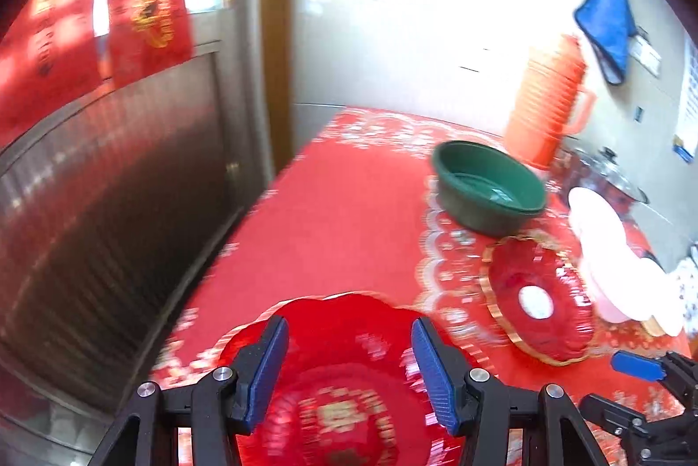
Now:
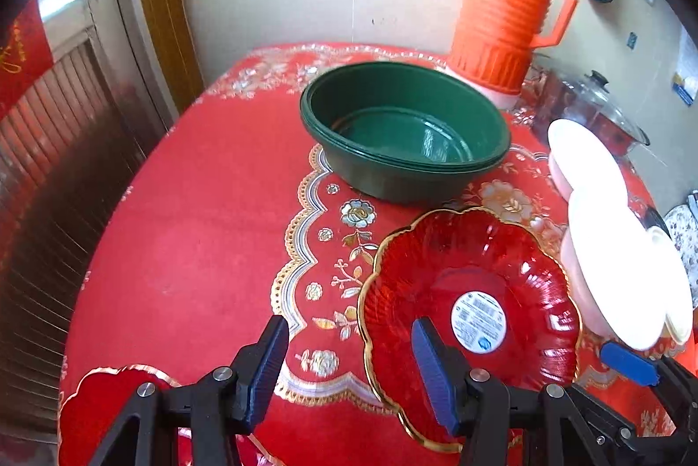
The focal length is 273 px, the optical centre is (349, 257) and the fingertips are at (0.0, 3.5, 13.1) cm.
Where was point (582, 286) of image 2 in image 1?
[596, 290]
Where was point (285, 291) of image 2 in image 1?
[426, 274]
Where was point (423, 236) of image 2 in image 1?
[504, 251]
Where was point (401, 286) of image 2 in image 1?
[495, 276]
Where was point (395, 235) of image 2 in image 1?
[493, 246]
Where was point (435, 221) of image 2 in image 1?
[510, 243]
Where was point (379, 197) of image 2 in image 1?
[474, 228]
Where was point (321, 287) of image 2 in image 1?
[448, 274]
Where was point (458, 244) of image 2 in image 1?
[521, 258]
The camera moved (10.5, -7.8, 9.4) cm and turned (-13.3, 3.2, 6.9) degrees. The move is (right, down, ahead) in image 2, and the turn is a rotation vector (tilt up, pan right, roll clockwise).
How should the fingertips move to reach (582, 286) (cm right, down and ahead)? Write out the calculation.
Same point in image 1: (596, 290)
Lens distortion: too large to triangulate
Depth by eye ≈ 14.1 cm
Right of the camera ≈ 16.7 cm
Down from the camera ≈ 2.1 cm
Offset = (right, down, depth) − fingertips = (16.7, 2.1, 14.1) − (0.0, 3.5, 13.1) = (16.7, -1.4, 1.0) cm
Between the fingers? no
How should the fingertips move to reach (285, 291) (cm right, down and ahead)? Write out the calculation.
Same point in image 1: (426, 274)
Lens distortion: small
Corrected for the turn = (426, 274) rotated by (13.3, -3.2, -6.9) degrees = (409, 202)
Parallax in x = 409 − 285 = 124 px
Pixels from centre = 409 − 349 = 60 px
Depth = (focal length × move right − pixels from centre × move ahead) / parallax = (273 × 10.5 − 60 × 9.4) / 124 = (2866.5 − 564) / 124 = 2302.5 / 124 = 18.6 cm
Right of the camera ≈ -4.5 cm
Down from the camera ≈ 2.4 cm
Offset = (right, down, depth) − fingertips = (-4.5, 2.4, 18.6) − (0.0, 3.5, 13.1) = (-4.5, -1.1, 5.5) cm
Between the fingers? no
